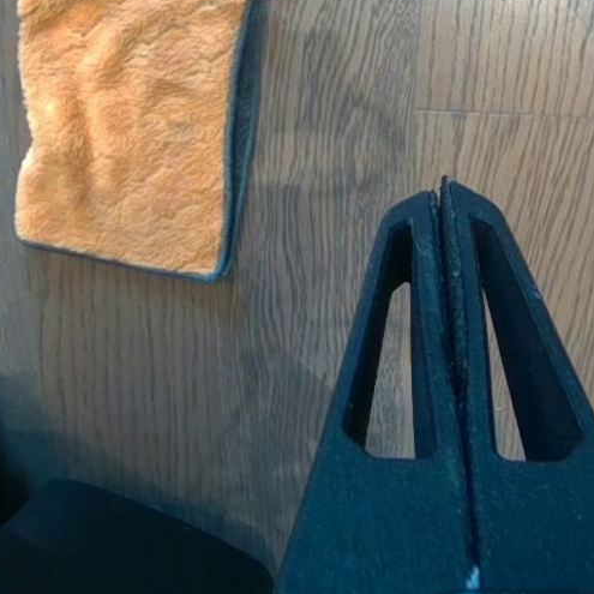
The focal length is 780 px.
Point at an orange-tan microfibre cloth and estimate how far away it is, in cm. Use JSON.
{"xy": [137, 9], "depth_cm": 44.4}
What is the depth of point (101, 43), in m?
0.451
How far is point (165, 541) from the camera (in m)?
0.535
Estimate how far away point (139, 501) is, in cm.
57.8
